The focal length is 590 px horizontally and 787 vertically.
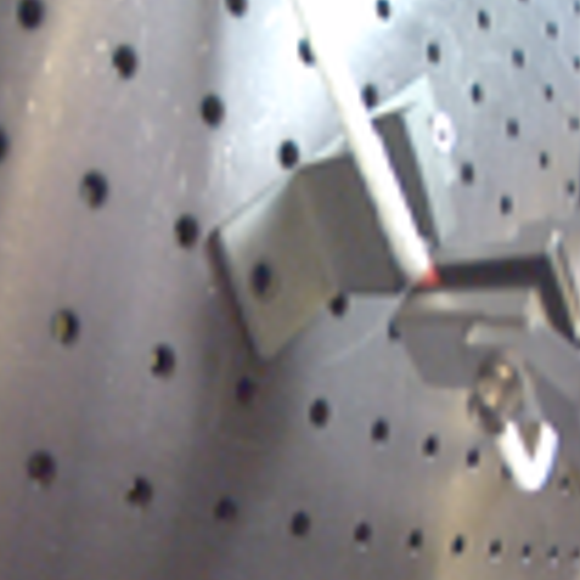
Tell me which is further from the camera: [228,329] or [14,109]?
[228,329]

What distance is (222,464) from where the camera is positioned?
0.151m

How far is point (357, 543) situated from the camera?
0.587ft

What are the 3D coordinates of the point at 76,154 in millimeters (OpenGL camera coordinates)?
(-49, 23, -128)

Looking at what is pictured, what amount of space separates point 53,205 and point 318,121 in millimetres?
77

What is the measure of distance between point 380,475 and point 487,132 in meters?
0.105

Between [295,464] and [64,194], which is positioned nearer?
[64,194]

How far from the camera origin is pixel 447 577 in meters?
0.203

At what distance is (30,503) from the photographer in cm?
12.2

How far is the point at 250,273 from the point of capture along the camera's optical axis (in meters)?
0.152

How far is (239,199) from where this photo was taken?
15.2 centimetres

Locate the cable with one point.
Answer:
[368,160]

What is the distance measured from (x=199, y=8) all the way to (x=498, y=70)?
129mm

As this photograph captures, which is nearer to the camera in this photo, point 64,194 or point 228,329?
point 64,194

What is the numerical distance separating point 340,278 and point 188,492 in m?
0.060

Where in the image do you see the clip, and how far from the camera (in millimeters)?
(284,261), 157 millimeters

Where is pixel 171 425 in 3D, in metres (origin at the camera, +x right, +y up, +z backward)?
(-0.029, -0.025, -0.142)

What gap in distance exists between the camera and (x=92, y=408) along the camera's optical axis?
5.16 inches

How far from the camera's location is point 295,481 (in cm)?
16.4
